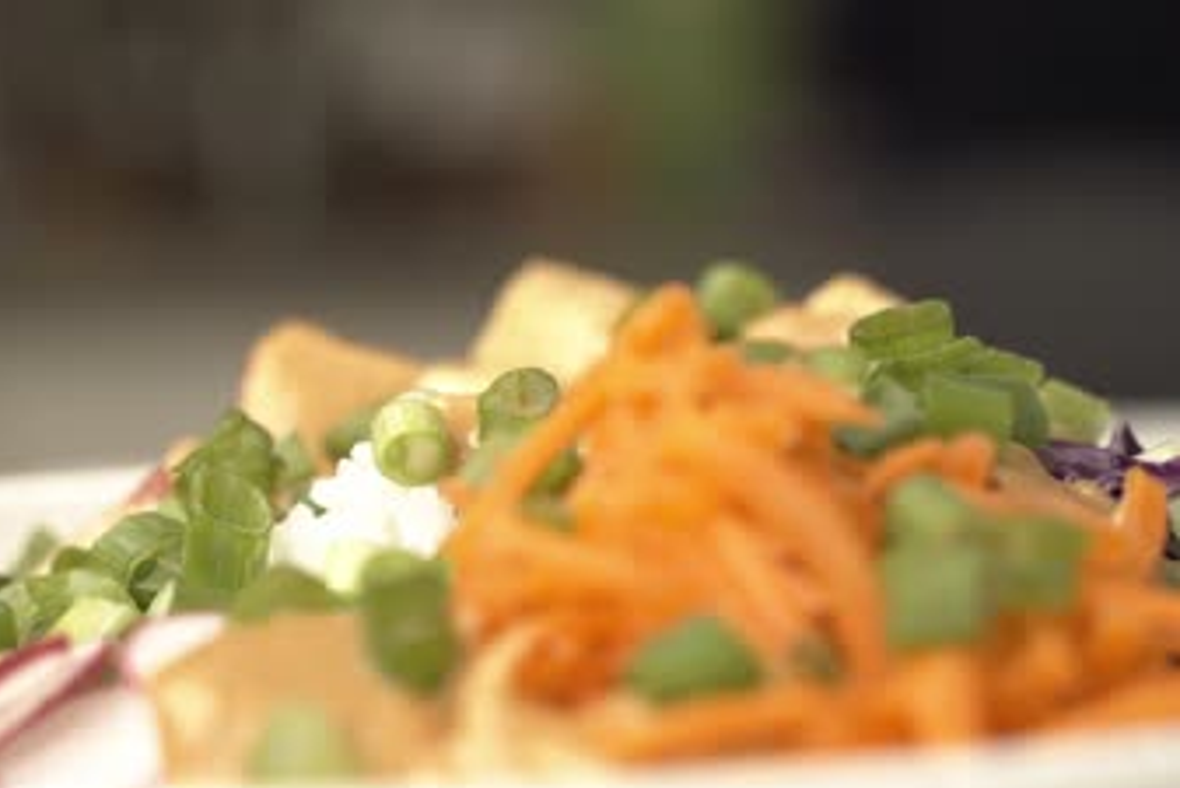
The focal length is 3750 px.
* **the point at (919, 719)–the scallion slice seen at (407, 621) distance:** 5 centimetres
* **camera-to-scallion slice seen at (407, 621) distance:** 33 centimetres
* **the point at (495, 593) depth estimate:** 34 centimetres
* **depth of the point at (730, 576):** 34 centimetres
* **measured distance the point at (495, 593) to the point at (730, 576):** 2 centimetres
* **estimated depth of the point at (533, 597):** 34 centimetres
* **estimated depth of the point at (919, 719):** 32 centimetres
